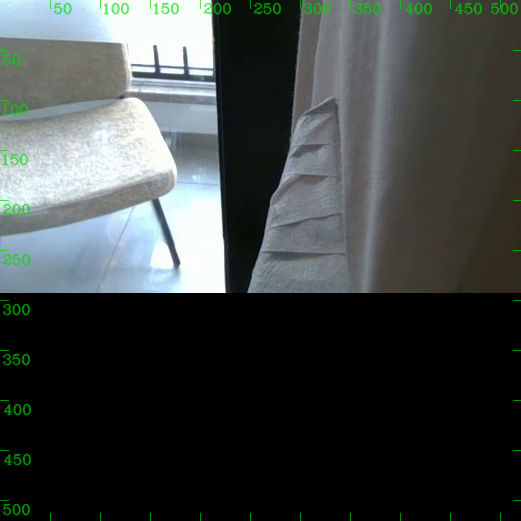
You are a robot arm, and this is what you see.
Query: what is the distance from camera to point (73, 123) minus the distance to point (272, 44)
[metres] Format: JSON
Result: {"result_m": 1.36}
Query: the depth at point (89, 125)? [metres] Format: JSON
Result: {"result_m": 1.68}
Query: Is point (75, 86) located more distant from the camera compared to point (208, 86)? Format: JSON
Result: {"result": false}
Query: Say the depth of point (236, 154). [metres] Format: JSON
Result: {"result_m": 0.38}
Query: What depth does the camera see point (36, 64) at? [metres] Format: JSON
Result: {"result_m": 1.68}
